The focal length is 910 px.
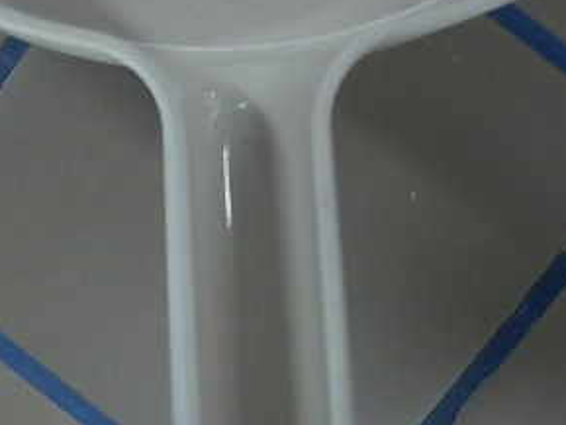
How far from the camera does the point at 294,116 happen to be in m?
0.154

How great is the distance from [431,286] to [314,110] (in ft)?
0.810

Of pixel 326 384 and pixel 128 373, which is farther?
pixel 128 373

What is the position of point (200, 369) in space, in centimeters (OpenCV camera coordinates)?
(-1.3, 2.5, 14.5)

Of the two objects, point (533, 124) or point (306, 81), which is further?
point (533, 124)

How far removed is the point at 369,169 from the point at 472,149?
4.3cm

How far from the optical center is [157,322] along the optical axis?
387 millimetres

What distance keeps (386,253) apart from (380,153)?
4.2 cm

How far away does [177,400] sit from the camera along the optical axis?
5.72 inches

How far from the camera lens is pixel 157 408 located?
0.388 metres

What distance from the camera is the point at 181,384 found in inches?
5.71

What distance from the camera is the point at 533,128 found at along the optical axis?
385mm

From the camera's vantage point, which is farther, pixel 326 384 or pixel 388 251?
pixel 388 251

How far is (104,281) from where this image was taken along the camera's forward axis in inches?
15.17

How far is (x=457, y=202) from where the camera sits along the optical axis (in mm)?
386

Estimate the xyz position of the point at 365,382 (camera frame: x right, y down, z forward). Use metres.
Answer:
(0.034, 0.072, 0.390)

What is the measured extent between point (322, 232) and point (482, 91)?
0.825ft

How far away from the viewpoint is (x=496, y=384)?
0.391m

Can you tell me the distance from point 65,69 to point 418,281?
174mm

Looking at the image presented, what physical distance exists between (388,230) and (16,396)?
6.90 inches

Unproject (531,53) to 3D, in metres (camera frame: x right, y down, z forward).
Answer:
(0.101, -0.065, 0.383)
